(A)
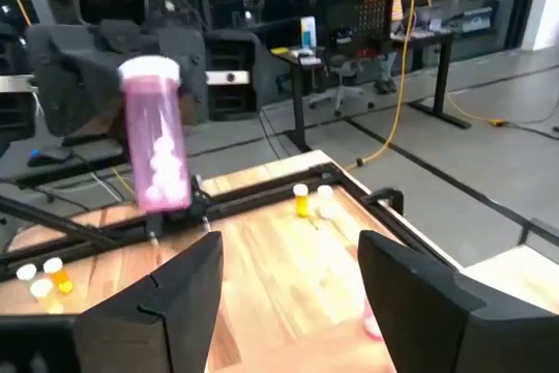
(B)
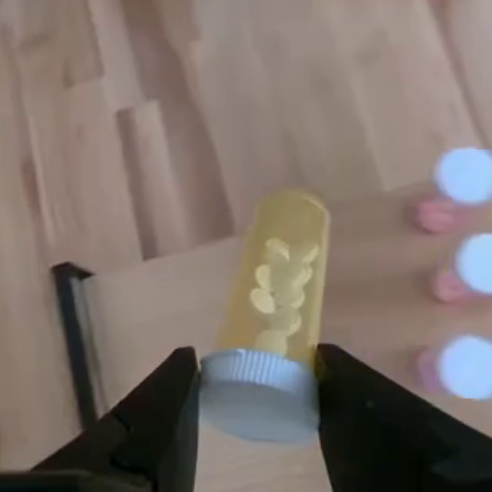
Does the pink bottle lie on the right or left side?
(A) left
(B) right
B
